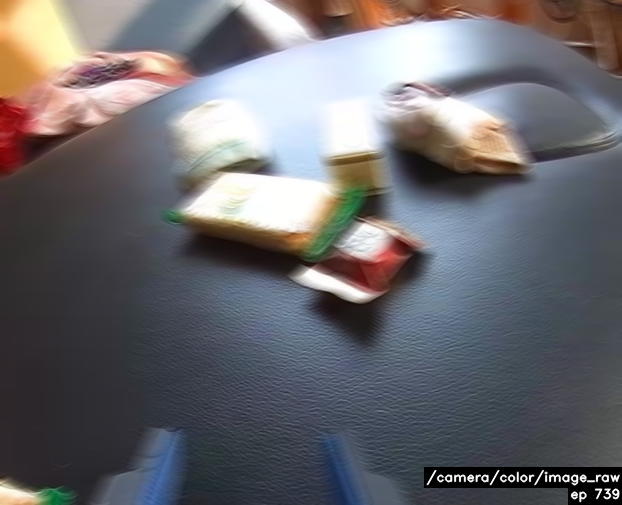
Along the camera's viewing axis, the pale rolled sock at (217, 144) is 277mm out.
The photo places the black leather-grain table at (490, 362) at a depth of 165mm.
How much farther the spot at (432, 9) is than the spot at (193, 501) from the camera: 1049mm.
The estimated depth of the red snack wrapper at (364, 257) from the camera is 192mm.
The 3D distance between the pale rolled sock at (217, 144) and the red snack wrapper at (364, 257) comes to 143mm.
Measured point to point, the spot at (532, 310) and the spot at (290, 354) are 118mm apart.
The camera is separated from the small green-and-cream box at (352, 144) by 241mm.
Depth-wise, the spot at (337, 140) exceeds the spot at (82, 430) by 70mm.
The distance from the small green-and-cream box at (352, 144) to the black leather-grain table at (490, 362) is 142mm.
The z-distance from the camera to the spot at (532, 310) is 179mm.
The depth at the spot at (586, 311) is 171mm.
